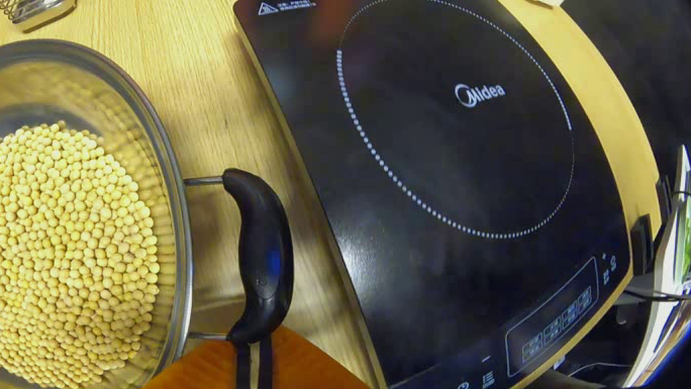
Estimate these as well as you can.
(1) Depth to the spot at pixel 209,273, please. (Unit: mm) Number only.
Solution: 162
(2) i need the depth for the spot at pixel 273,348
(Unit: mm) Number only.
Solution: 110
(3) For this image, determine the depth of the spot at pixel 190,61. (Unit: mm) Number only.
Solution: 195
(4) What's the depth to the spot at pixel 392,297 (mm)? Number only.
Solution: 141
